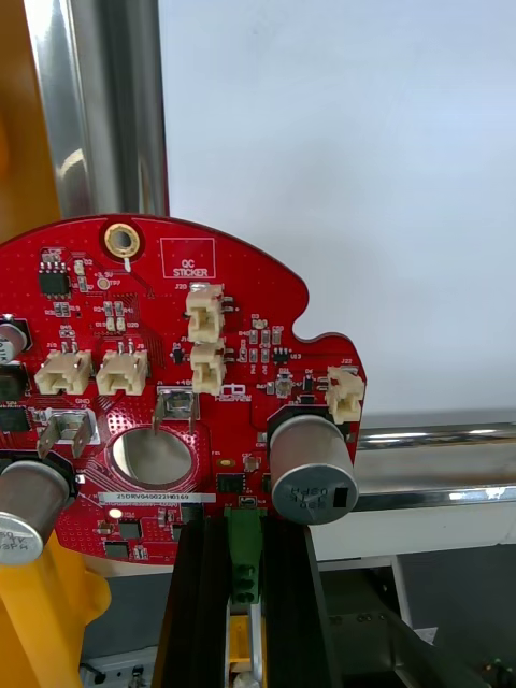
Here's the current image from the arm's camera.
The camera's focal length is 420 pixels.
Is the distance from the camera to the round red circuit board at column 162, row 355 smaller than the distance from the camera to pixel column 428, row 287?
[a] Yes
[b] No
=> [a] Yes
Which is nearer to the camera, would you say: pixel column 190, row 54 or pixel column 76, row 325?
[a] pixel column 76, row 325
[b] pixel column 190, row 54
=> [a] pixel column 76, row 325
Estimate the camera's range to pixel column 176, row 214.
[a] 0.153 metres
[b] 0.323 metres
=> [a] 0.153 metres
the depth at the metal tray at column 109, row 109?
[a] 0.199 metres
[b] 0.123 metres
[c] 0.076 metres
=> [b] 0.123 metres
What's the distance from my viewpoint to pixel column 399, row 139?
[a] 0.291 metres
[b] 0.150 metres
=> [b] 0.150 metres
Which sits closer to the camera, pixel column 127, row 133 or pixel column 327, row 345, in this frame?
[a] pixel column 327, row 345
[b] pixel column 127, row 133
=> [a] pixel column 327, row 345
